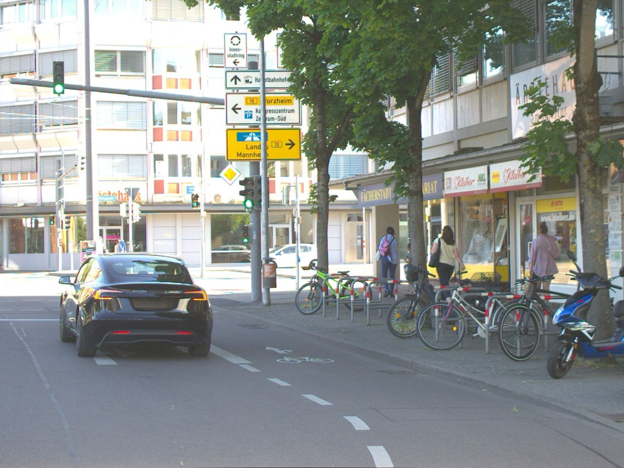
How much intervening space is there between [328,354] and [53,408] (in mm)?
7410

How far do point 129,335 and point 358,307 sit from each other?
12058 millimetres

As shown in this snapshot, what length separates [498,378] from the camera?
15234mm

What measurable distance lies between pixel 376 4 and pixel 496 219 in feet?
59.3

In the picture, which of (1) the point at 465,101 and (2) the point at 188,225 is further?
(2) the point at 188,225

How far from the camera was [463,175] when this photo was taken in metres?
28.9

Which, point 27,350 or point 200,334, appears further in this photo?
point 27,350

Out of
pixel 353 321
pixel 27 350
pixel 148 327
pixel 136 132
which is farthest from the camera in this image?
pixel 136 132

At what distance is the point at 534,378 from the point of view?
599 inches

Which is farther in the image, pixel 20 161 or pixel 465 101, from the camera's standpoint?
pixel 20 161

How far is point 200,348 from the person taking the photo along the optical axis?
17669 millimetres

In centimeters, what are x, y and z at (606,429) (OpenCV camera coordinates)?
(244, 161, 1111)

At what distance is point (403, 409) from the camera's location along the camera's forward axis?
1274 centimetres

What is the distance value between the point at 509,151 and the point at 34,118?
56339mm

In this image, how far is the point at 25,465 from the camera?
9243 mm

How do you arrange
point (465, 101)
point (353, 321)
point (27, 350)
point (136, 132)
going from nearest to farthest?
point (27, 350), point (353, 321), point (465, 101), point (136, 132)

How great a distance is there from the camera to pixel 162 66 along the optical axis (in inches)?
3048

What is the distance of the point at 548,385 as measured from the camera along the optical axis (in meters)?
14.4

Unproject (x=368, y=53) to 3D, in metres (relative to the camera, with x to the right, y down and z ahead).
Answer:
(0.94, -2.98, 22.19)

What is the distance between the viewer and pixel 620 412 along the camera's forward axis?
12196mm

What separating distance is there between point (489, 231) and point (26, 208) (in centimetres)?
4966

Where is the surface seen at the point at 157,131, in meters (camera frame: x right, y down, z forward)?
(-8.92, -5.89, 77.17)

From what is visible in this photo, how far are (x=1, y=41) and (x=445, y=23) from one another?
63368mm
